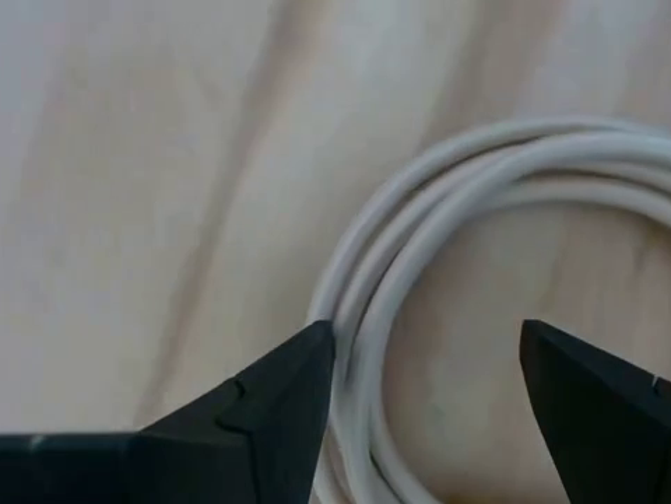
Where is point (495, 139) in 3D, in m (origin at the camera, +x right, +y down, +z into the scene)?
(0.042, -0.029, 0.115)

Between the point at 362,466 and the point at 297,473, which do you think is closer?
the point at 297,473

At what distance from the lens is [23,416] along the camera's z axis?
13.1cm

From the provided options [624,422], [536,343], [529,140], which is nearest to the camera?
[624,422]

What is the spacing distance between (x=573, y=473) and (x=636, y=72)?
0.104m

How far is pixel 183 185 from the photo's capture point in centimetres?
12.3

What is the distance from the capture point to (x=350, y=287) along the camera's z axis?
0.389 ft

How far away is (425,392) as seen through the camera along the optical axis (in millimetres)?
126

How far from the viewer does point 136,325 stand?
5.02 inches

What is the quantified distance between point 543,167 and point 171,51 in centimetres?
10.0

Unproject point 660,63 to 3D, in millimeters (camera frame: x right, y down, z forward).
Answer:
(89, -51, 114)

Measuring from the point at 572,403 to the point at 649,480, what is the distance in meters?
0.020

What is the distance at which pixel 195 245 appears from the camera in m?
0.125

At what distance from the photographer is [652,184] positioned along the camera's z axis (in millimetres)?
110

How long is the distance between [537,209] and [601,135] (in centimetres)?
2.4

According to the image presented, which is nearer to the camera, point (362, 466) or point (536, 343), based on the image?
point (536, 343)

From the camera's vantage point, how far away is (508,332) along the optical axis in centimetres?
12.3
